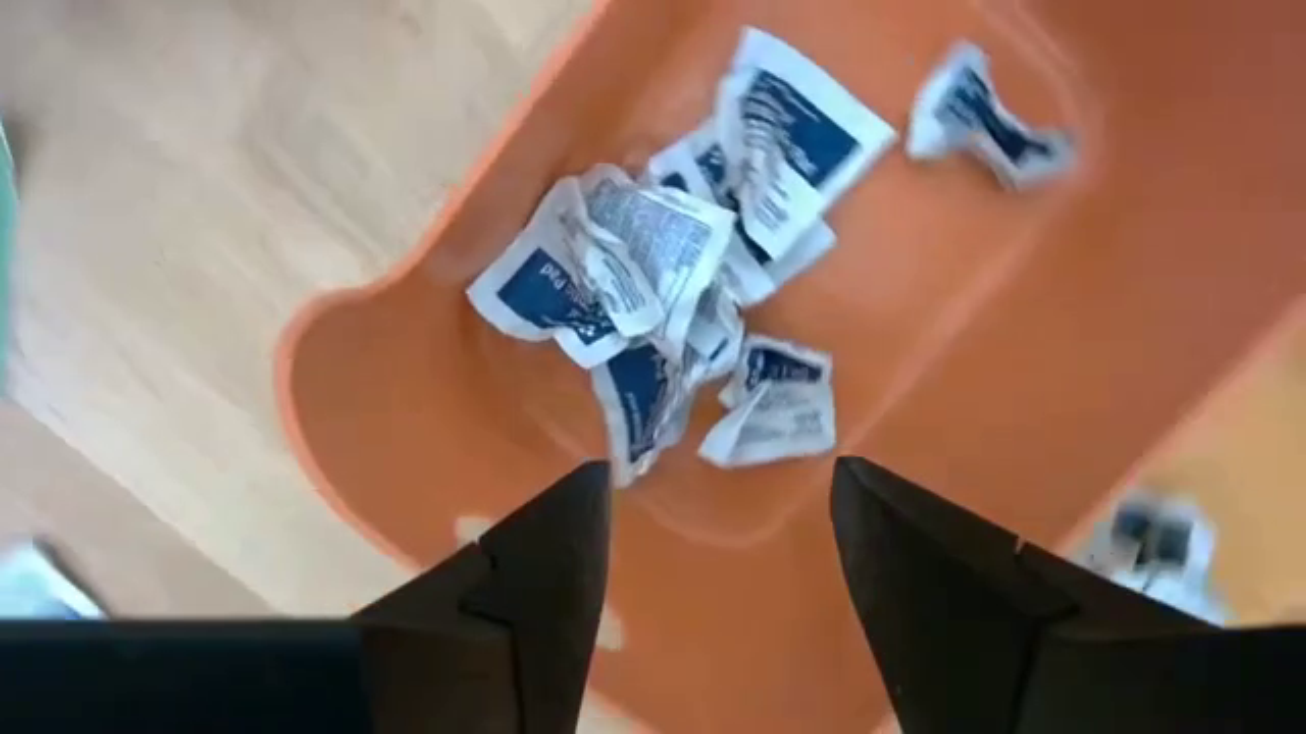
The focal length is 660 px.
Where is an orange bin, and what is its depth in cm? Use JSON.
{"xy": [1035, 319], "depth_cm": 17.5}
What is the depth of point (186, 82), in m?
0.189
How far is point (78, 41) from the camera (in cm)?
18.8
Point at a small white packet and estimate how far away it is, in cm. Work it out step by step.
Location: (964, 119)
Endpoints: (926, 84), (1028, 186)
Size in the image = sqrt((1028 - 926)^2 + (186 - 84)^2) = 144 px
True size: about 3.9 cm
Depth = focal length * true size / size in the image = 660 * 3.9 / 144 = 17.9 cm
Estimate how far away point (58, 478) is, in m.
0.210
